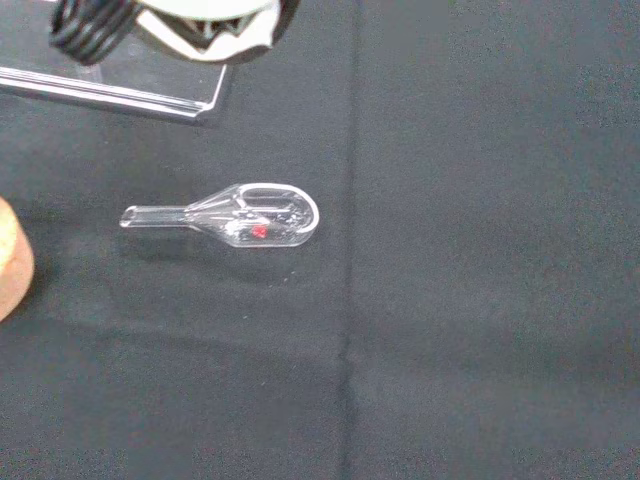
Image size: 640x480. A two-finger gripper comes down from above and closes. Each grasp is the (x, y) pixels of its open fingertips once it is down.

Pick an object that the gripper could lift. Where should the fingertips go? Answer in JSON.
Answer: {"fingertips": [[205, 261], [212, 184]]}

